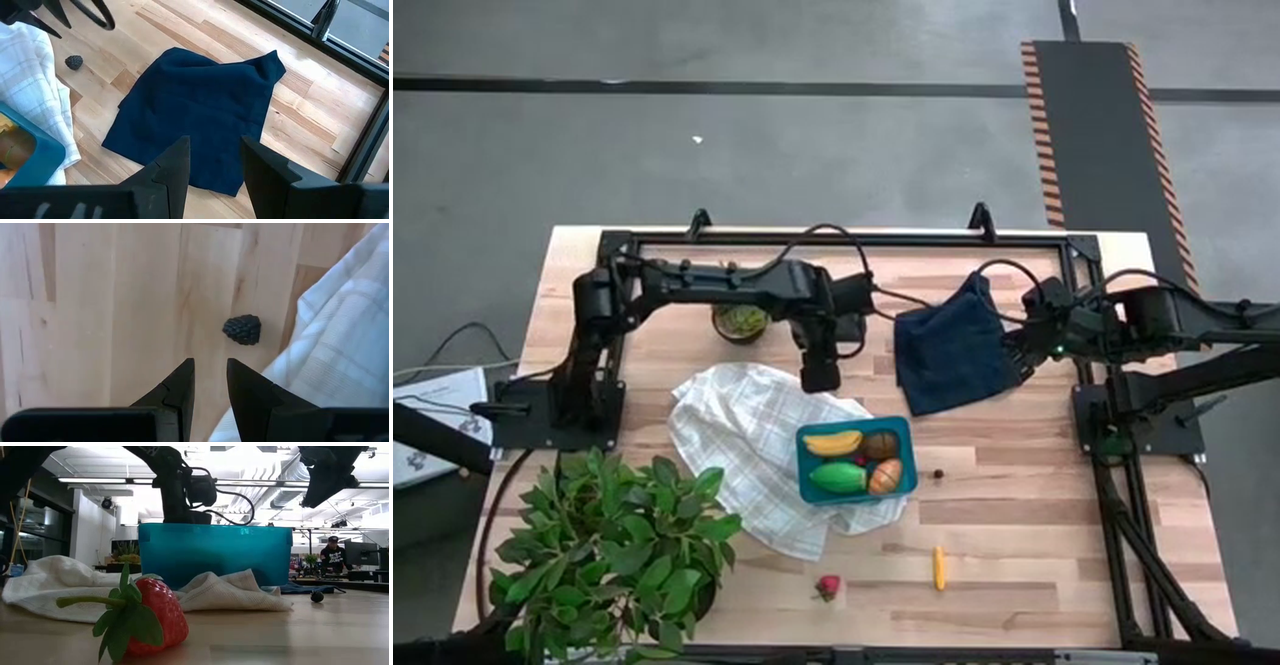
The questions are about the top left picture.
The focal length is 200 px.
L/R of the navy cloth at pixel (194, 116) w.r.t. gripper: Left.
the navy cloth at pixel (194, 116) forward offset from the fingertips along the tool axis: 191 millimetres.
